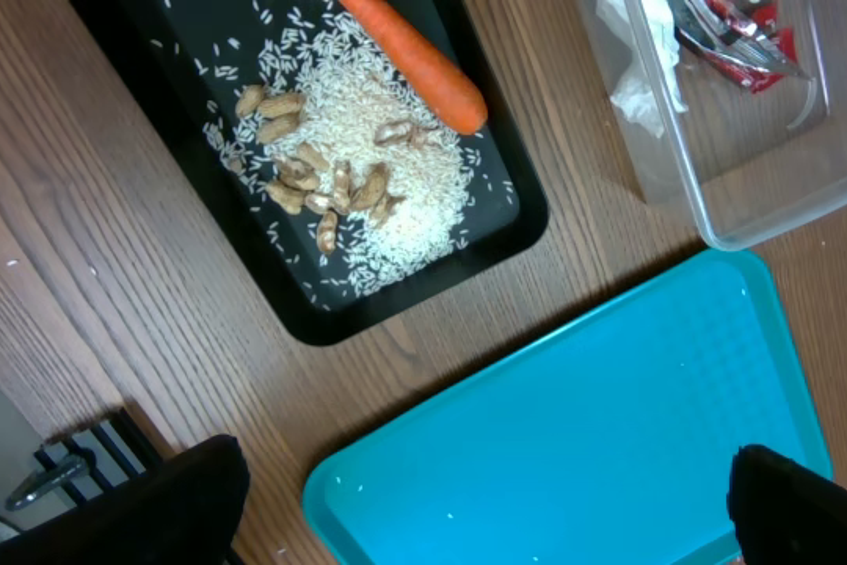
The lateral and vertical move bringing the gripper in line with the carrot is 28 millimetres to the left and 44 millimetres up.
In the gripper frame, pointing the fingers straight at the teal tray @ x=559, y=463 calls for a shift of 59 millimetres to the right and 254 millimetres down.
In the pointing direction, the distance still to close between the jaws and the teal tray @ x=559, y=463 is 250 millimetres.
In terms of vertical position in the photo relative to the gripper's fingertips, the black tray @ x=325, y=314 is further up.
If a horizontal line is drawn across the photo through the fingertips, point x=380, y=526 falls below it.
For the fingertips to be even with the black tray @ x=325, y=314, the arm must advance 242 millimetres.
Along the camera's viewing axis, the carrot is 310 millimetres out.
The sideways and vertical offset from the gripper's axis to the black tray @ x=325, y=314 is 116 millimetres to the left and 105 millimetres down.
